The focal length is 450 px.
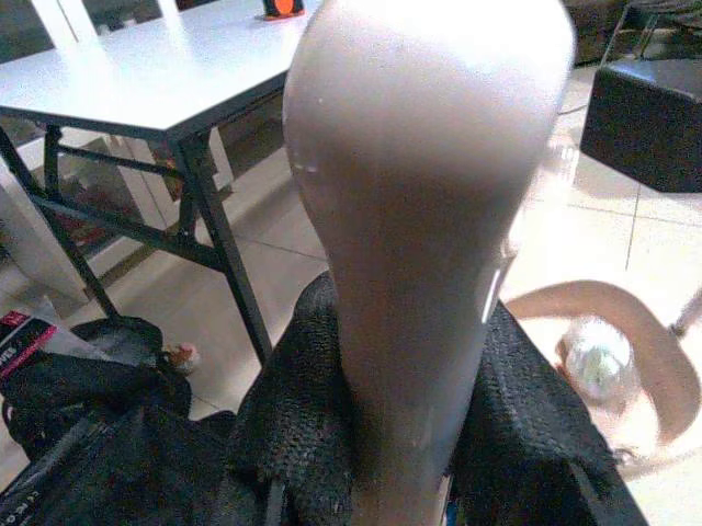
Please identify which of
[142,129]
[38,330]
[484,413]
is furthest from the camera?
[38,330]

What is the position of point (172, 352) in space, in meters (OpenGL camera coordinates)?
(-0.424, -0.198, -1.038)

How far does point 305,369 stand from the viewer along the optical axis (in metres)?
0.063

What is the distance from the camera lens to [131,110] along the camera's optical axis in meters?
0.496

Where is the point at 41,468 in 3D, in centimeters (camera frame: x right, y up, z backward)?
(-52.2, -33.4, -74.3)

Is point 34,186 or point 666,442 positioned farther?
point 34,186

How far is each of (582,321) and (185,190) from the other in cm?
51.3

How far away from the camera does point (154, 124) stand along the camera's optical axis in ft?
1.474

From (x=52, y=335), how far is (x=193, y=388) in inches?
12.71

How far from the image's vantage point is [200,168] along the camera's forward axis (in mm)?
508

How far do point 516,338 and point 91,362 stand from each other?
2.941 ft

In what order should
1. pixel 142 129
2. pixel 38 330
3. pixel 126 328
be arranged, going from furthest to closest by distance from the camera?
pixel 126 328 > pixel 38 330 > pixel 142 129

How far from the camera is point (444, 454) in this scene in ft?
0.224

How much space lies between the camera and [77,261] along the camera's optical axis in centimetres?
98.9

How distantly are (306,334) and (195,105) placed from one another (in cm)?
47.8

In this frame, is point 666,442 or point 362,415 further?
point 666,442

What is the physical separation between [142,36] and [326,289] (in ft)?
3.318

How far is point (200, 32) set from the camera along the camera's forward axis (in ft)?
2.709

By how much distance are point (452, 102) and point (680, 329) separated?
21.13 inches

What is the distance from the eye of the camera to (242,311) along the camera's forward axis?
66.8 cm

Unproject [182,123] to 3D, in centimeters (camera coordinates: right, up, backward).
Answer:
(-17.4, 14.5, -44.8)

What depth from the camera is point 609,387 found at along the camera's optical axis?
50.0 centimetres

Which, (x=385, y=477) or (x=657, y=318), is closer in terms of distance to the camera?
(x=385, y=477)
